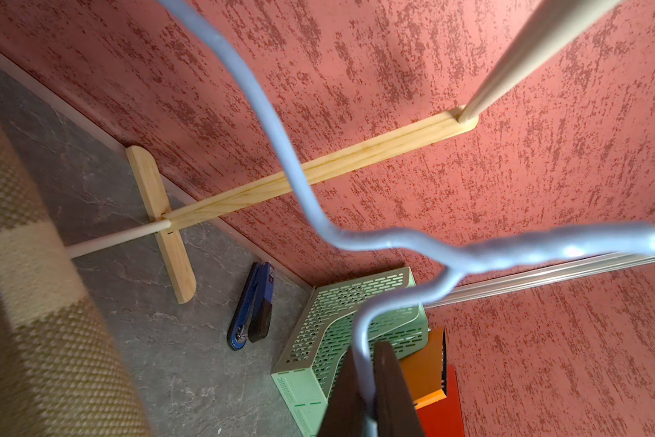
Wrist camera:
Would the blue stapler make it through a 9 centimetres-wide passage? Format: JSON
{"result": true}

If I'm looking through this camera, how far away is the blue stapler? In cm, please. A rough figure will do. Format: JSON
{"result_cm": 54}

